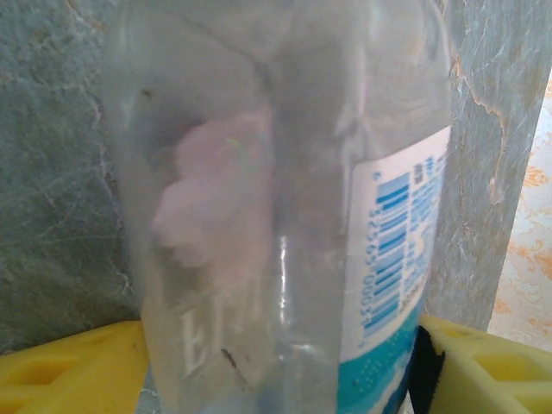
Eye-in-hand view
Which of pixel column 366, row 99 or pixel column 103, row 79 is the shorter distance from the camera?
Pixel column 103, row 79 is nearer.
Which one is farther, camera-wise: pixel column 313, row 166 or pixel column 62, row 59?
Pixel column 313, row 166 is farther.
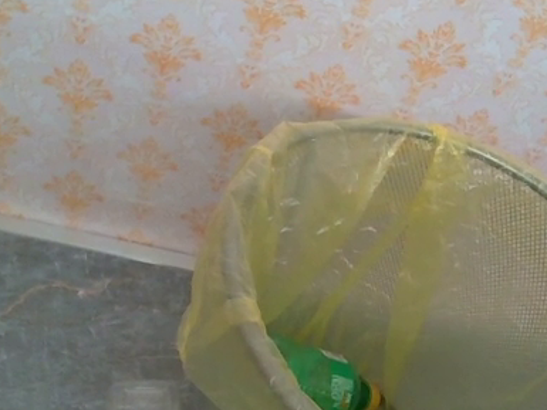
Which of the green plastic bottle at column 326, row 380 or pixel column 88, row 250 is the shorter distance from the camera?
The green plastic bottle at column 326, row 380 is nearer.
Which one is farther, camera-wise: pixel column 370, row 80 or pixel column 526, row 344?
Pixel column 370, row 80 is farther.
